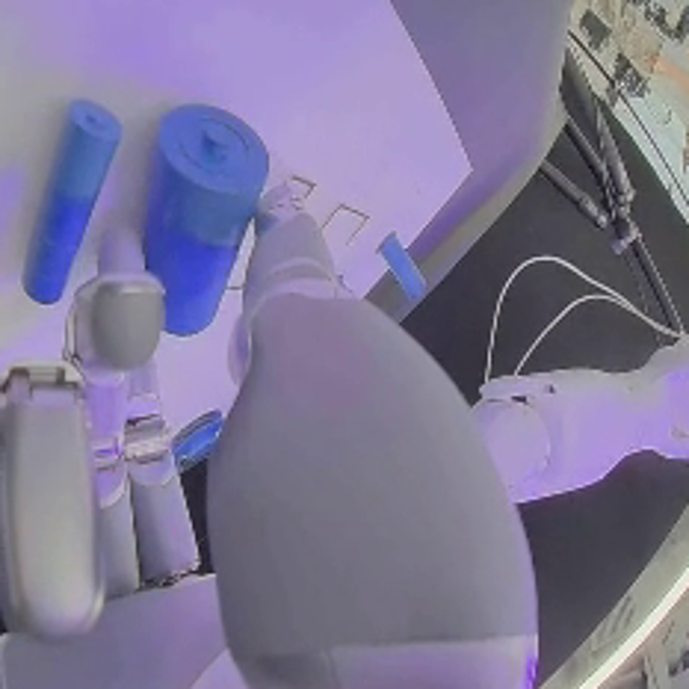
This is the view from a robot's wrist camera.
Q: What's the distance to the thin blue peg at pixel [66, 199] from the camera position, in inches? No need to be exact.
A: 3 inches
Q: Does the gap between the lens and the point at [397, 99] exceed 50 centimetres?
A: no
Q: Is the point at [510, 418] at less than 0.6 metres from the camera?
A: yes
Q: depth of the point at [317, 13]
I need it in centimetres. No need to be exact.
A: 12 centimetres
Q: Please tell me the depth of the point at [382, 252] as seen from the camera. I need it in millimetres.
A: 306 millimetres
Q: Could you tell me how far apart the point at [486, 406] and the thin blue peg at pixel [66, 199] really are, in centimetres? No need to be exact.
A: 45 centimetres
